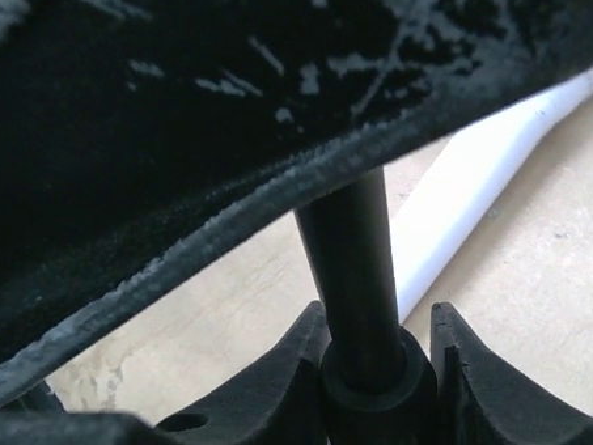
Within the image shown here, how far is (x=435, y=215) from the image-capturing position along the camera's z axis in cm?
25.7

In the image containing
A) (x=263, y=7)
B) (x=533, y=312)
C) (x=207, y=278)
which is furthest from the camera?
(x=207, y=278)

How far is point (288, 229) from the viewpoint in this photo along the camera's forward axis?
33.2cm

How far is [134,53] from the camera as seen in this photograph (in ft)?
0.131

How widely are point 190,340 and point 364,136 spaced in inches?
12.09

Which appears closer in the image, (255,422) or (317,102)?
(317,102)

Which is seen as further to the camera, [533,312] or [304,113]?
[533,312]

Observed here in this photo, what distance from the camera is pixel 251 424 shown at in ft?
0.238

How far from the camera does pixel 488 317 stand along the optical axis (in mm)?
250

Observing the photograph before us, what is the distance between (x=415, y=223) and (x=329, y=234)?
0.191 m

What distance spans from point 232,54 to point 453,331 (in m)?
0.089

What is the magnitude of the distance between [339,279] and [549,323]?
0.189 meters

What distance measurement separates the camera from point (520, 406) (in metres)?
0.075

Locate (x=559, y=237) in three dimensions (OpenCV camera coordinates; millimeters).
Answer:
(122, 7, 250)

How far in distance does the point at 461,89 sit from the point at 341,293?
0.051 meters

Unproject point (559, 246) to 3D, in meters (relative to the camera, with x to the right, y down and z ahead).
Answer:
(0.122, 0.011, 0.248)

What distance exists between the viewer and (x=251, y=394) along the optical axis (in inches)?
3.42

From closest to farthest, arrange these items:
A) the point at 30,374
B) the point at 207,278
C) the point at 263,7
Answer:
the point at 263,7 < the point at 30,374 < the point at 207,278

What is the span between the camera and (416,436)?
0.339 feet

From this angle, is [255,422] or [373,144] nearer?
[373,144]

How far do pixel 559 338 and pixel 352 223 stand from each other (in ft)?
0.640

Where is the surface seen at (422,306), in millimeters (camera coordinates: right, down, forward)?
(61, 41, 270)

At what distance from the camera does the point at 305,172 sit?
0.045 meters
